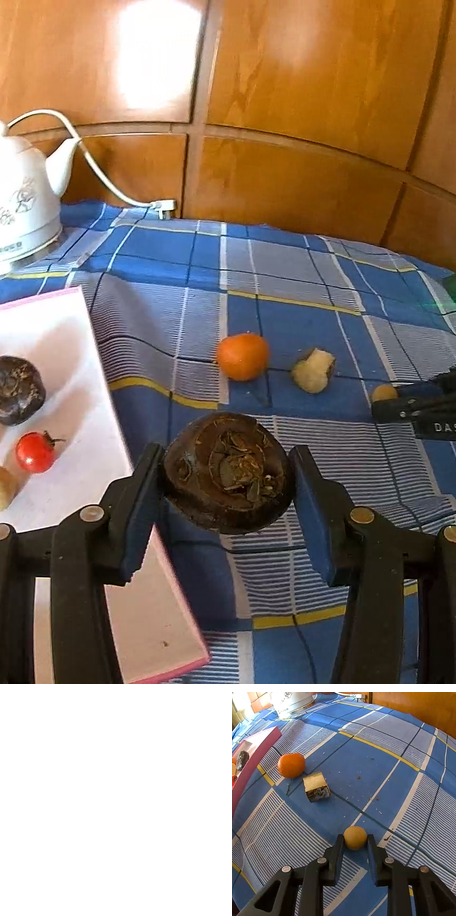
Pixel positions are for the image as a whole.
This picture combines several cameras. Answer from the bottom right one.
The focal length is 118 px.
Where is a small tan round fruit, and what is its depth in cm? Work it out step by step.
Pixel: (355, 838)
Edge pixels: (344, 838), (367, 838)
Span in the image = 367 − 344 = 23 px
Real span ≈ 2.2 cm
Distance = focal length × real span / span in the image = 118 × 2.2 / 23 = 11.3 cm
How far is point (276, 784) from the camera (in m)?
0.154
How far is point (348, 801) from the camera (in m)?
0.143
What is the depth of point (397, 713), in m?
0.236
